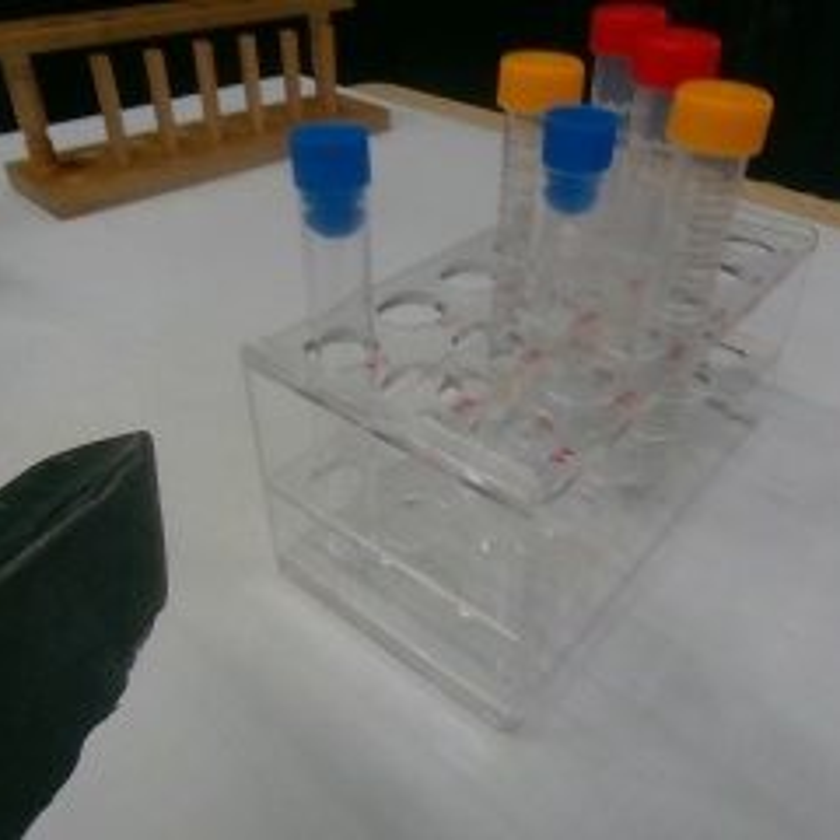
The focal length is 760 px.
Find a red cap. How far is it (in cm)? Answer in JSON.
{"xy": [680, 50], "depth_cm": 18.2}
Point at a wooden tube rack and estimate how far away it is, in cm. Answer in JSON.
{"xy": [96, 176], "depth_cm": 41.8}
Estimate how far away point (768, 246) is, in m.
0.223
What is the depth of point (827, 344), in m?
0.317
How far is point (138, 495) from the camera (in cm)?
7.9
